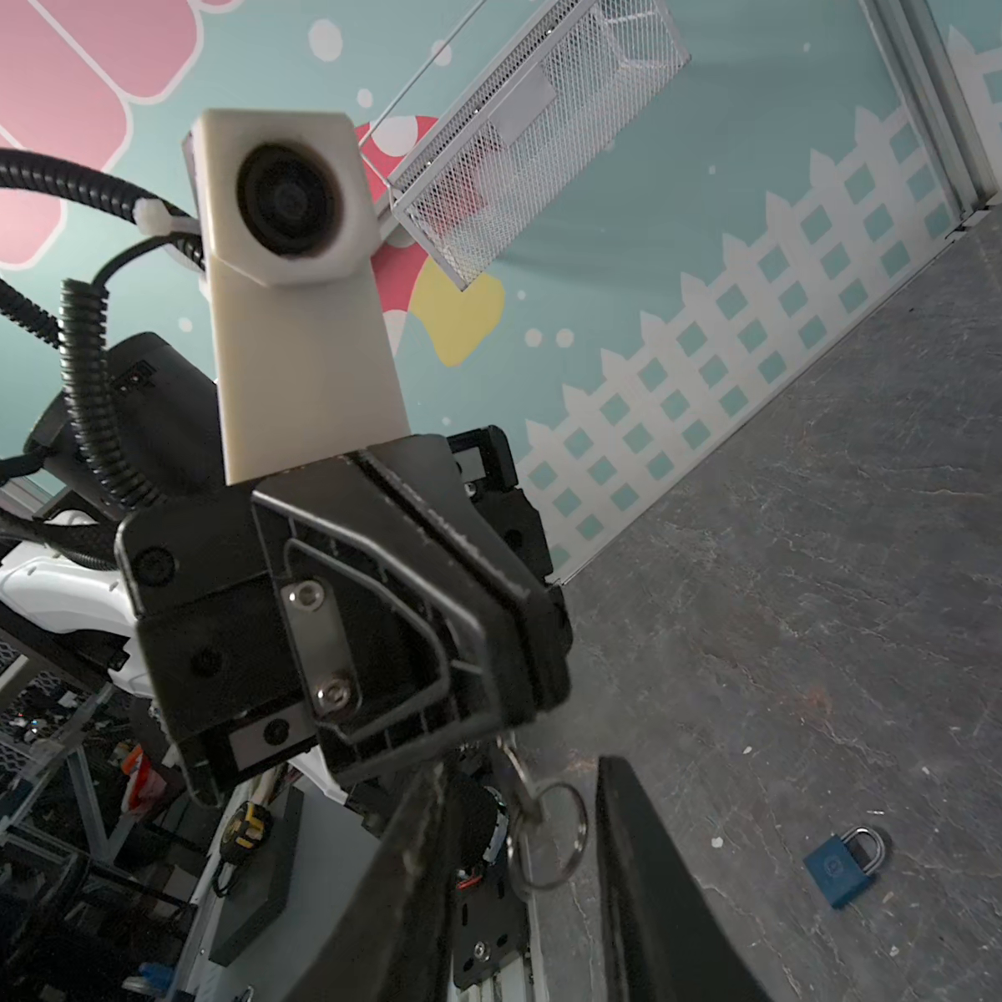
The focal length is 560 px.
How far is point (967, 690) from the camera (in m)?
0.325
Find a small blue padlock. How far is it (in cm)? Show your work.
Position in the image: (838, 874)
Endpoints: (818, 886), (882, 837)
Apparent span = sqrt((882 - 818)^2 + (886 - 837)^2) = 81 px
Physical span: about 4.4 cm
Depth = focal length * physical span / apparent span = 560 * 4.4 / 81 = 30.4 cm
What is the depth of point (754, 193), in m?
0.628
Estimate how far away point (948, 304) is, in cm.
53.8
